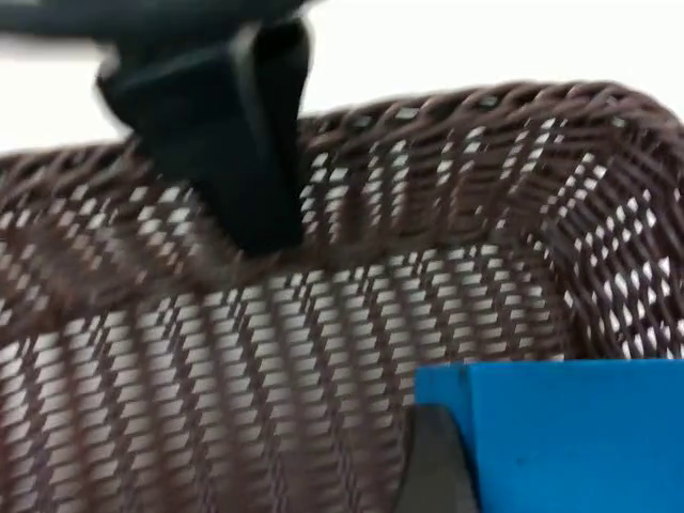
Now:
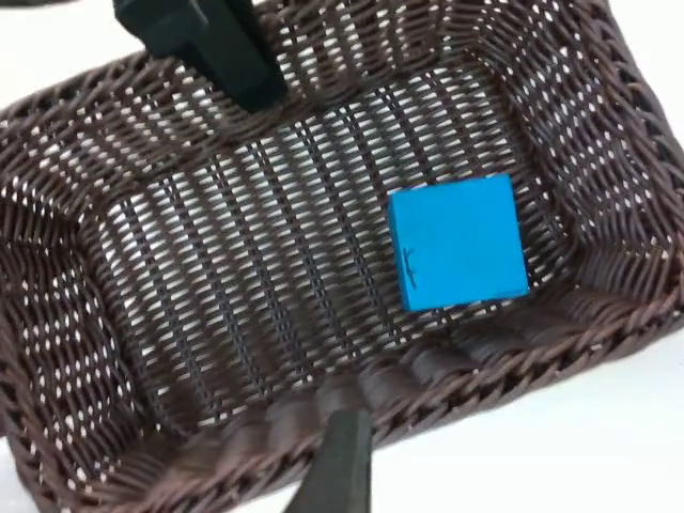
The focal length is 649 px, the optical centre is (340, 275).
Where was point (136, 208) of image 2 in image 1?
[40, 354]
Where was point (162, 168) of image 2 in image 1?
[96, 304]
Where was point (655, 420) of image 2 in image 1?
out of view
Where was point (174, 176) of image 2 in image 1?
[109, 317]
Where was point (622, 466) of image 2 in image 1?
out of view
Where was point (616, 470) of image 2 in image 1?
out of view
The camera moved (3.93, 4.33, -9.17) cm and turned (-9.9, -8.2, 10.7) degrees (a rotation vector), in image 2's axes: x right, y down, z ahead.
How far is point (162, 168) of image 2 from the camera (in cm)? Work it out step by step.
Match in image 1: (96, 304)
Lens distortion: small
With the camera's turn undone = (96, 304) rotated by (9.9, 8.2, -10.7) degrees = (196, 228)
Parallax in y = 228 - 168 = 60 px
Pixels from centre = 228 - 275 = -47 px
Depth = (focal length * move down - pixels from centre * move ahead) / parallax = (649 * 4.33 - (-47) * (-9.17)) / 60 = (2810.17 - 430.99) / 60 = 2379.18 / 60 = 39.7 cm
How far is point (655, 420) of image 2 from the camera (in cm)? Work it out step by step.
Match in image 1: out of view, so can't triangulate
Depth by eye ~ 36.9 cm
